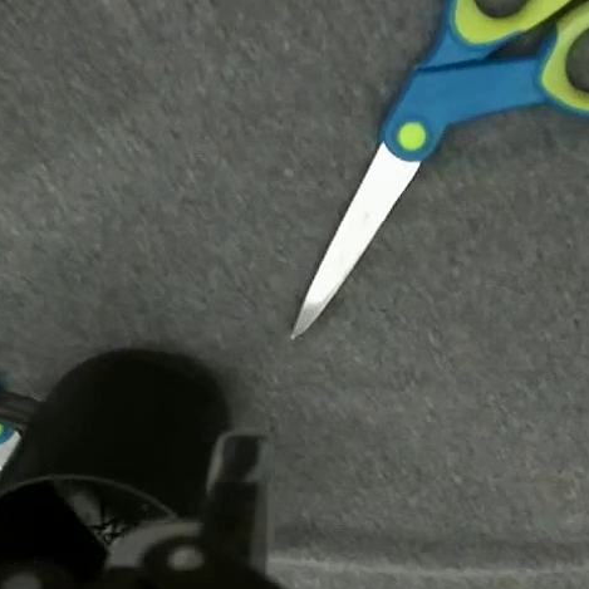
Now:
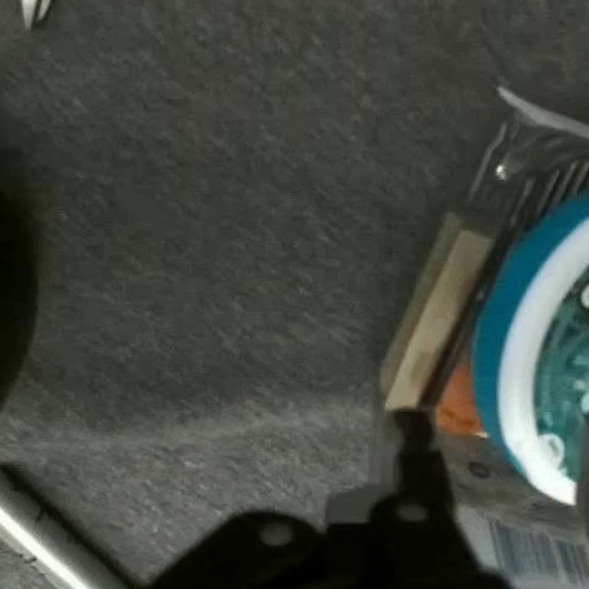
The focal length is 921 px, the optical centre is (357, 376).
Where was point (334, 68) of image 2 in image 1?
[412, 392]
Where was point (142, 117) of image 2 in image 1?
[302, 388]
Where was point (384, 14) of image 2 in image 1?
[447, 375]
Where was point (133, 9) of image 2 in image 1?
[318, 339]
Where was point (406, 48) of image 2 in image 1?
[453, 393]
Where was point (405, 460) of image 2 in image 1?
on the gripper
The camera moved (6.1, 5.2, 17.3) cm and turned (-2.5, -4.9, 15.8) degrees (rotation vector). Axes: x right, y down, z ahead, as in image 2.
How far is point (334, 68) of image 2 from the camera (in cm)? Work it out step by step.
In image 1: (412, 392)
Lens distortion: small
Without the rotation = (412, 392) rotated by (2.5, 4.9, -15.8) degrees = (487, 326)
Disparity in y = 326 - 68 = 258 px
Pixels from centre = 326 - 376 = -50 px
Depth = (focal length · move down - pixels from centre · move ahead) / disparity = (921 · 5.2 - (-50) · 17.3) / 258 = (4789.2 - (-865)) / 258 = 5654.2 / 258 = 21.9 cm
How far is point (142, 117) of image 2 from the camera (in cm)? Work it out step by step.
In image 1: (302, 388)
Lens distortion: small
Without the rotation = (302, 388) rotated by (2.5, 4.9, -15.8) degrees = (380, 352)
Disparity in x = 380 - 142 = 238 px
Pixels from centre = 380 - 357 = 23 px
Depth = (focal length · move right - pixels from centre · move ahead) / disparity = (921 · 6.1 - 23 · 17.3) / 238 = (5618.1 - 397.9) / 238 = 5220.2 / 238 = 21.9 cm
